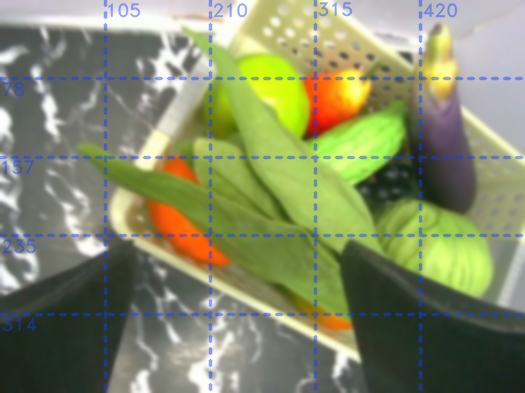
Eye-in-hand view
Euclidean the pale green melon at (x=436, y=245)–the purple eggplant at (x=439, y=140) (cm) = 7.7
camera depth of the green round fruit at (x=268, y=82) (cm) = 24.1
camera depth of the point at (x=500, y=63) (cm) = 35.3
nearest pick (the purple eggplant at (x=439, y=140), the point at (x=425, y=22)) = purple eggplant at (x=439, y=140)
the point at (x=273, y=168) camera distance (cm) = 17.6
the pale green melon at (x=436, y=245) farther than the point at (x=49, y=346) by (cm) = 18.2
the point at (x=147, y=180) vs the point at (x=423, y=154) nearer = point at (x=147, y=180)
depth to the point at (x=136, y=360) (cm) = 27.4
